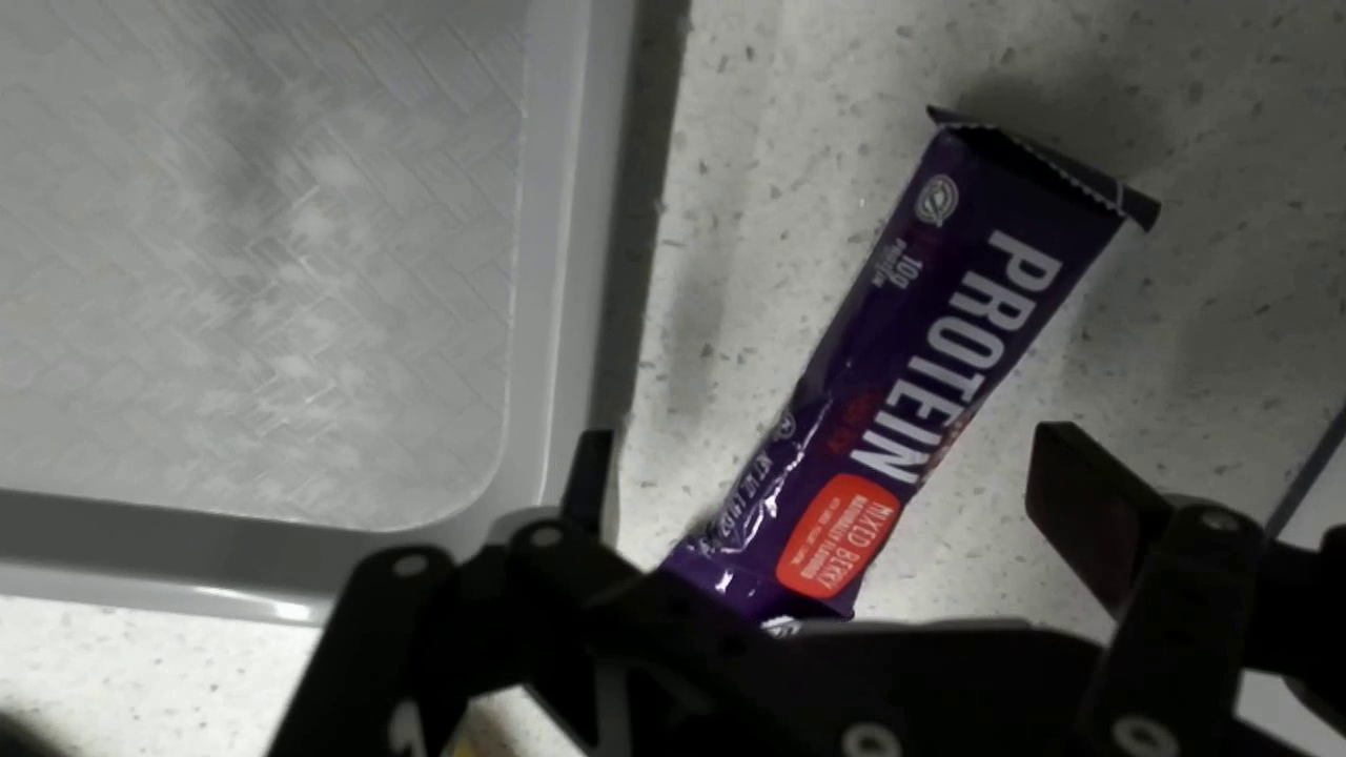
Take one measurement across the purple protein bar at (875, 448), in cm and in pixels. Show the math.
Actual size ≈ 12.1 cm
Opposite edges: (777, 616), (1051, 150)
Apparent size = √((1051 − 777)² + (616 − 150)²) = 541 px
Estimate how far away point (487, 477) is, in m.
0.19
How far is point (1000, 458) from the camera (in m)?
0.19
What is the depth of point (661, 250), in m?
0.17
